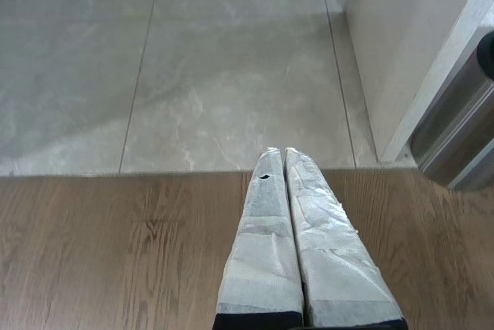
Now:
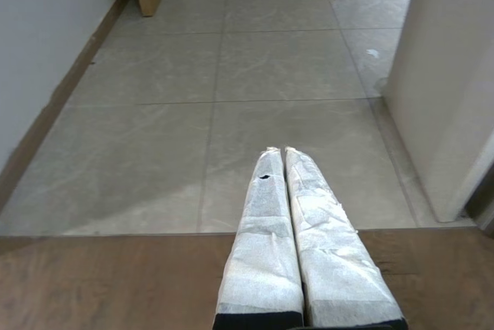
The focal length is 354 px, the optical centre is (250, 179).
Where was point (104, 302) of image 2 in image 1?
[17, 248]
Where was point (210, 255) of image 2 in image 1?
[131, 198]
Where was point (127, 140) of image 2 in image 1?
[49, 65]
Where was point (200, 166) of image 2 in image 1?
[129, 97]
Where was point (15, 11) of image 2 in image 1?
out of view
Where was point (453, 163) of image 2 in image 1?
[394, 99]
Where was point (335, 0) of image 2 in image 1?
out of view
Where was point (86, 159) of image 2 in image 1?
[2, 89]
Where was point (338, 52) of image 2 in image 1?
out of view
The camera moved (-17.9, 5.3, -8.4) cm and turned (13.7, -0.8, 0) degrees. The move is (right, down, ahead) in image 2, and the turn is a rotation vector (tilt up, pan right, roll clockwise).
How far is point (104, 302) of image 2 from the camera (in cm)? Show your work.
Match in image 1: (17, 248)
Lens distortion: small
Corrected for the turn = (17, 248) rotated by (-13.7, 0.8, 0) degrees = (6, 341)
Shift in x = 6 - 104 = -98 px
Pixels from centre = 6 - 250 = -244 px
Depth = (focal length * move right - pixels from centre * move ahead) / shift = (354 * (-17.9) - (-244) * (-8.4)) / (-98) = (-6336.6 - 2049.6) / (-98) = -8386.2 / (-98) = 85.6 cm
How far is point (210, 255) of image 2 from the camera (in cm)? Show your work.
Match in image 1: (131, 198)
Lens distortion: small
Corrected for the turn = (131, 198) rotated by (-13.7, 0.8, 0) degrees = (132, 285)
Shift in x = 132 - 210 = -78 px
Pixels from centre = 132 - 250 = -118 px
Depth = (focal length * move right - pixels from centre * move ahead) / shift = (354 * (-17.9) - (-118) * (-8.4)) / (-78) = (-6336.6 - 991.2) / (-78) = -7327.8 / (-78) = 93.9 cm
